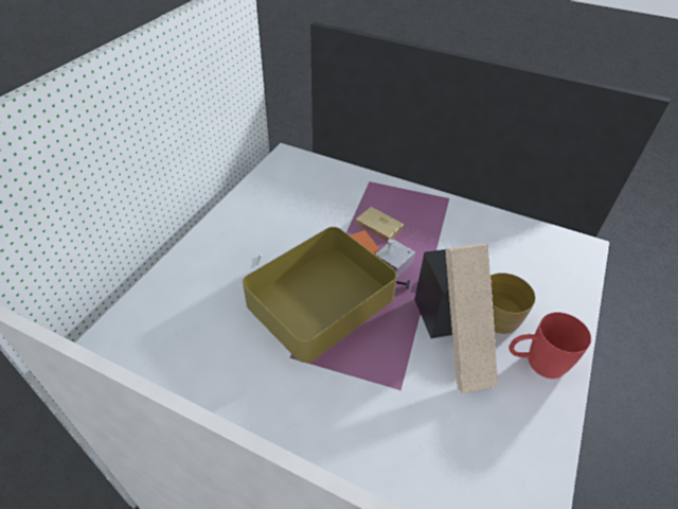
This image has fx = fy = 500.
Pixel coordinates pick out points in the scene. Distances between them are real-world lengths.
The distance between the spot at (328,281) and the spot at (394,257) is 14.8 cm.
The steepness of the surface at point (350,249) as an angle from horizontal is 90°.
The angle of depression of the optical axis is 46°.
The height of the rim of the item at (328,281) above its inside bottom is 6.6 cm.
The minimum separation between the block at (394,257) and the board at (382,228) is 2.8 cm.
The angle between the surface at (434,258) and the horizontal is 1°.
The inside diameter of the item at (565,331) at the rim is 8.4 cm.
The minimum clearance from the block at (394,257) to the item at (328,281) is 2.4 cm.
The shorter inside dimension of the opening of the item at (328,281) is 19.4 cm.
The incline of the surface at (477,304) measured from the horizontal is 52°.
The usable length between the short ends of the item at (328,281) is 24.4 cm.
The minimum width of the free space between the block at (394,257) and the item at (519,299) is 16.1 cm.
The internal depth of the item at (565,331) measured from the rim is 9.4 cm.
